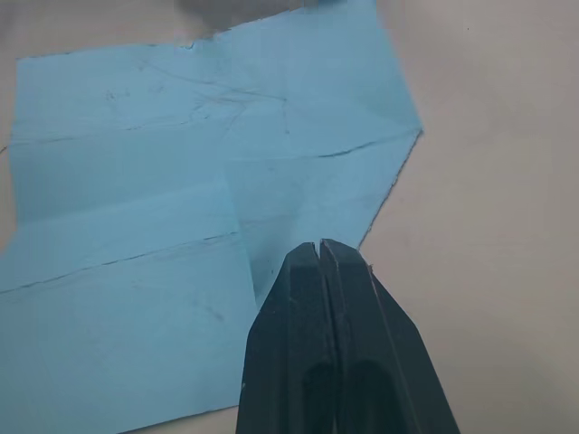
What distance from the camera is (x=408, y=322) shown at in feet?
0.22

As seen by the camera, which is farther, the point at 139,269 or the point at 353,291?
the point at 139,269

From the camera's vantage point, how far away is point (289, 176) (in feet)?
0.38

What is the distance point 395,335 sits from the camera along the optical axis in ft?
0.21

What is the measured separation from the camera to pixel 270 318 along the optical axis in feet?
0.22

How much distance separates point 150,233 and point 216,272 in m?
0.02

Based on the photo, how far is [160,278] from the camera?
0.328ft

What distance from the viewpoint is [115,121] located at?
4.98 inches

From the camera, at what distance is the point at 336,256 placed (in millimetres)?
78

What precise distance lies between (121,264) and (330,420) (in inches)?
2.85

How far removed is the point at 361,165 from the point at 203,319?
69 mm

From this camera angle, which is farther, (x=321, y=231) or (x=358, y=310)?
(x=321, y=231)

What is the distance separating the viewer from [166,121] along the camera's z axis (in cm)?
12.6

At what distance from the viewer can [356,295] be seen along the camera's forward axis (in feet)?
0.22

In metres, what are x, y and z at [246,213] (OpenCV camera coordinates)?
(-0.013, 0.000, 0.109)

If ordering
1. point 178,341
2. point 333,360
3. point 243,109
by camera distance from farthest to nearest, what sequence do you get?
point 243,109
point 178,341
point 333,360

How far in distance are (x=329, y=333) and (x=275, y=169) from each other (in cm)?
6.5

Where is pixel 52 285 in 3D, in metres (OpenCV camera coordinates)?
(-0.067, 0.020, 0.099)

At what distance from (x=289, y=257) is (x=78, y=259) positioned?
6.5cm

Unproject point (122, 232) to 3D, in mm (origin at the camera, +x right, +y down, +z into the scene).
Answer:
(-50, 6, 106)

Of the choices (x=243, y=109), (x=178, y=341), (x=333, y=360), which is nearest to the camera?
(x=333, y=360)

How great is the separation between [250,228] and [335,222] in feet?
0.09
